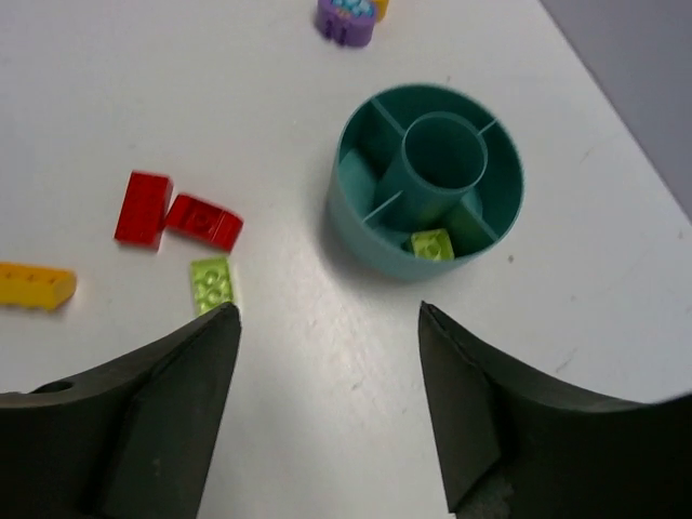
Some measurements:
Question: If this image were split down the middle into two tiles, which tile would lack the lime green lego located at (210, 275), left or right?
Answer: Right.

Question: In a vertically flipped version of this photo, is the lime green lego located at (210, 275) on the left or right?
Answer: Left.

